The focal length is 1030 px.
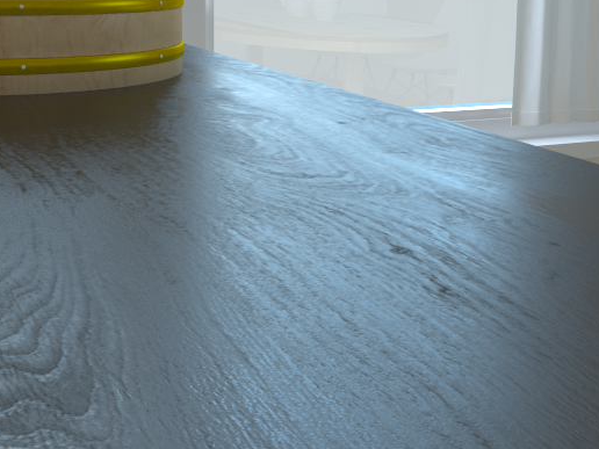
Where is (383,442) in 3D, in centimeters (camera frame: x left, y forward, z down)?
(-2, 27, 6)

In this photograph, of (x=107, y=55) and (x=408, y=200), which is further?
(x=107, y=55)

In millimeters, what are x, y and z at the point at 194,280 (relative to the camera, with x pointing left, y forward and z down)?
(40, 403, 21)

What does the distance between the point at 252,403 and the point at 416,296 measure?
106 millimetres

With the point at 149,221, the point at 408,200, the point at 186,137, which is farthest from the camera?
the point at 186,137

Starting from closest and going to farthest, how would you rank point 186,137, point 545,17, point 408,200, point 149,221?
point 149,221, point 408,200, point 186,137, point 545,17

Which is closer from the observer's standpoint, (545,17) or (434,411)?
(434,411)

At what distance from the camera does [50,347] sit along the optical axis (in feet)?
1.11

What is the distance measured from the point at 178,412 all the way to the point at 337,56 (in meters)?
2.46

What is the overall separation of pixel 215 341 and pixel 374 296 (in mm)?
71

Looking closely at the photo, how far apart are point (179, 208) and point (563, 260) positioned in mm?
190

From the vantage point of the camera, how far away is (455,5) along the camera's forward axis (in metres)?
2.81

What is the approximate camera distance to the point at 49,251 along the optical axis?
44 centimetres

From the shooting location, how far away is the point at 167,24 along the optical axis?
3.23ft

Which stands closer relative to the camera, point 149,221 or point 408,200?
point 149,221

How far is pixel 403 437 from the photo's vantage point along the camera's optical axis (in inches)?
10.9

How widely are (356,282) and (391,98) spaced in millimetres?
2436

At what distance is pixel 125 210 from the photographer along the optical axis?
19.9 inches

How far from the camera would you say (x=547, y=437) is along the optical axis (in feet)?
0.90

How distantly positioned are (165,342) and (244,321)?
3 cm

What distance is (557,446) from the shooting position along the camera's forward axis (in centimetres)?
27

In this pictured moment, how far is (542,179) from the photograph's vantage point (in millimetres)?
580

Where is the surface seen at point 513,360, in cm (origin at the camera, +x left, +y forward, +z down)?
(-7, 33, 4)
